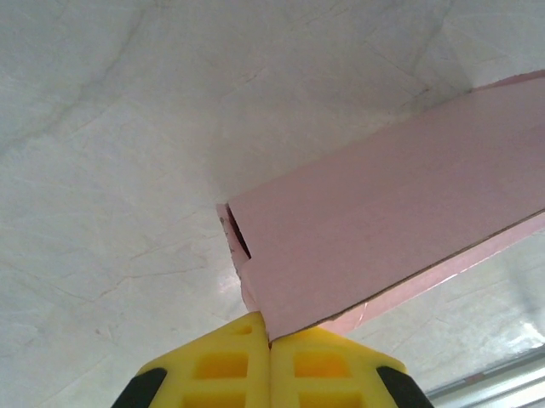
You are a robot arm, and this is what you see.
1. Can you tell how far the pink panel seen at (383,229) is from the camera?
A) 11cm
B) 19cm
A) 11cm
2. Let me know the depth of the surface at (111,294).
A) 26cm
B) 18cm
A) 26cm
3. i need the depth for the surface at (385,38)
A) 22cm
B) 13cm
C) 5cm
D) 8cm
A) 22cm
